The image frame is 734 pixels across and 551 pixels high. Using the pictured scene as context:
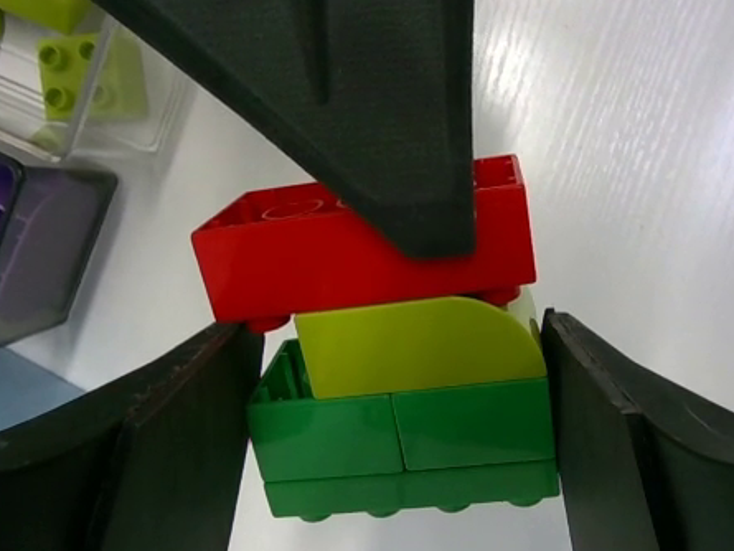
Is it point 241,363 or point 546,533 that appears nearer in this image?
point 241,363

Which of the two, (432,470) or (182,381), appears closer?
(182,381)

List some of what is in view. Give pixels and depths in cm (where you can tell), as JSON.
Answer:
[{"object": "clear bin", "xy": [144, 129]}, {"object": "green brick", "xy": [408, 442], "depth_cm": 13.0}, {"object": "red brick", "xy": [276, 261], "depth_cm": 12.2}, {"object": "yellow-green curved brick", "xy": [416, 347], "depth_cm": 12.3}]

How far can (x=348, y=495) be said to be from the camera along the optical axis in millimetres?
136

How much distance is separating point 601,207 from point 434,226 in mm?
164

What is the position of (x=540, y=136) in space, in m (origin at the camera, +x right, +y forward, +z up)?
(0.068, 0.247, 0.055)

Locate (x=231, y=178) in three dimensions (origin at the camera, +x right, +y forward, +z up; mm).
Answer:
(-56, 274, 40)

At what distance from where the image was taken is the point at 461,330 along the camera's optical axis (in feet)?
0.40

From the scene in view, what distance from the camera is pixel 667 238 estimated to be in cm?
24.3

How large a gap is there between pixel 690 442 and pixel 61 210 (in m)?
0.24

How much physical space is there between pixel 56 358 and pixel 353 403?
218 mm

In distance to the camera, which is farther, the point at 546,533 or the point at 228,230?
the point at 546,533

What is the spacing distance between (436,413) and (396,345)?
1.6cm

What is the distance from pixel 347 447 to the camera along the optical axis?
13.2cm

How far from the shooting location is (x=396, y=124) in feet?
0.31

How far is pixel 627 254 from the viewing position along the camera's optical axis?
0.25 m

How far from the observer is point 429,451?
13.0 cm

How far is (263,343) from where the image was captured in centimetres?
15.1
